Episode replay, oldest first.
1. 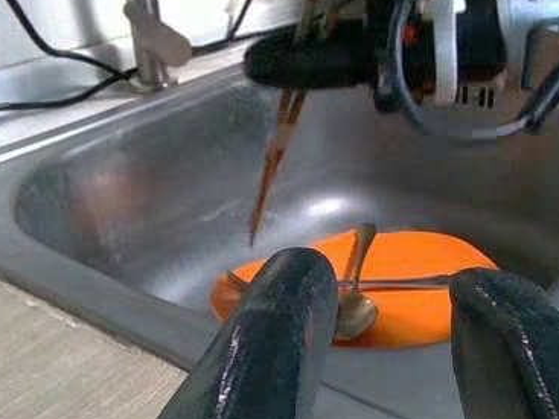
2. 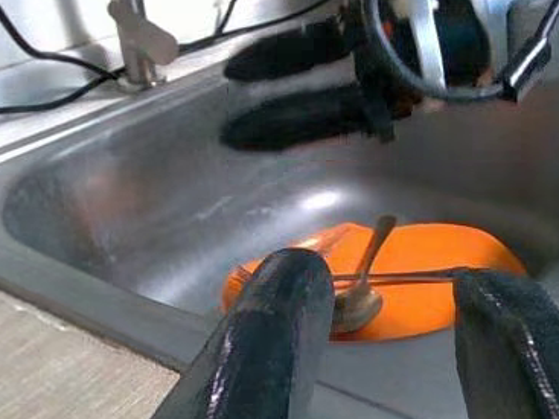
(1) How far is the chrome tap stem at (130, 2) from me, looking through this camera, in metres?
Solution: 0.546 metres
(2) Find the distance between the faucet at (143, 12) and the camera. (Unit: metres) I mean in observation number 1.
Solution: 0.512 metres
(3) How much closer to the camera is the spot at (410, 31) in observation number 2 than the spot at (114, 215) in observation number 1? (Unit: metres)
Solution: 0.206 metres
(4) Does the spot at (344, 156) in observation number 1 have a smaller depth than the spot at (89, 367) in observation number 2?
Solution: No
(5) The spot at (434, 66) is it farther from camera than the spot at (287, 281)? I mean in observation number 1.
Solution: Yes
